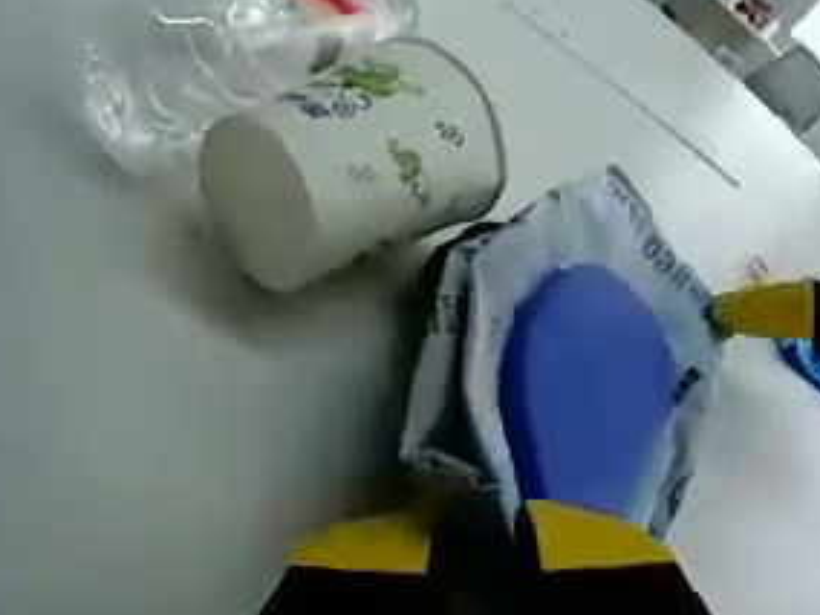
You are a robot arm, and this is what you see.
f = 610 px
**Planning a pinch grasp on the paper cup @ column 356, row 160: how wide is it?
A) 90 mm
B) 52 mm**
B) 52 mm

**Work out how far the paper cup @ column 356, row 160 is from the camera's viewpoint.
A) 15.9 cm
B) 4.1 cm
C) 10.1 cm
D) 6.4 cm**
A) 15.9 cm

